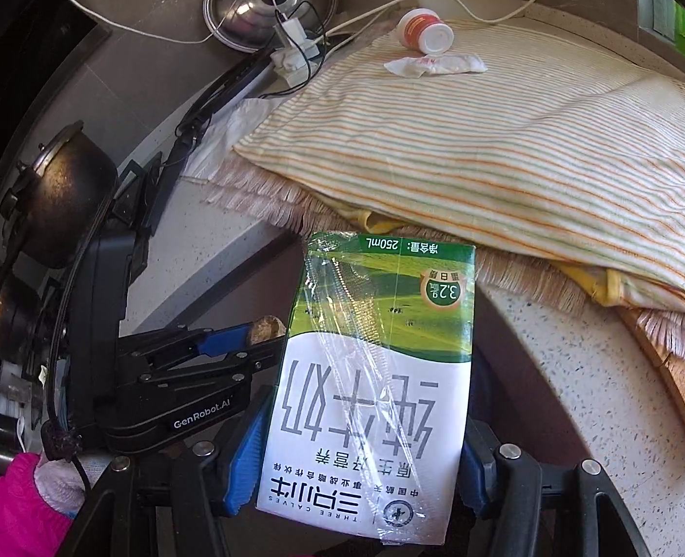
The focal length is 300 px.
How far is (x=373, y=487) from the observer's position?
0.07m

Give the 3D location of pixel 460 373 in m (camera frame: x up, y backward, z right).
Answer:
(-0.028, -0.081, 0.035)

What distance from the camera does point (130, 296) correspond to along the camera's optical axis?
326 millimetres

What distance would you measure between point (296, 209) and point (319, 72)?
0.944 ft

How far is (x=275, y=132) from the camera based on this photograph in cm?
32.5

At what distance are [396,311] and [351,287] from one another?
0.060 ft

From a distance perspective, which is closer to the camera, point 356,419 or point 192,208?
point 356,419

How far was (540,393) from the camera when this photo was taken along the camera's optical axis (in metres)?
0.14

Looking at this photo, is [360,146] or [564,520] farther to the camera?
[360,146]

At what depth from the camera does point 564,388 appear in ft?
0.40

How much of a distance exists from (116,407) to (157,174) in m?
0.51

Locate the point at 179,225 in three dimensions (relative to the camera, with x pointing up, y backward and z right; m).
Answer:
(0.074, -0.345, -0.211)

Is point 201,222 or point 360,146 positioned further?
point 201,222

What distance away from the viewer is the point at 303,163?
0.884 ft

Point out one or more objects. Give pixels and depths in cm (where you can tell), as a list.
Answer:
- striped cloth [520,134]: 18.3 cm
- crumpled white wrapper [436,64]: 28.3 cm
- steel lid [272,2]
- pink sleeve [4,524]

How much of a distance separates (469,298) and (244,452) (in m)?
0.08

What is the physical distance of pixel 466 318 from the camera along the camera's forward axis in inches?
3.52

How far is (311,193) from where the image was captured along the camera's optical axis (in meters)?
0.26
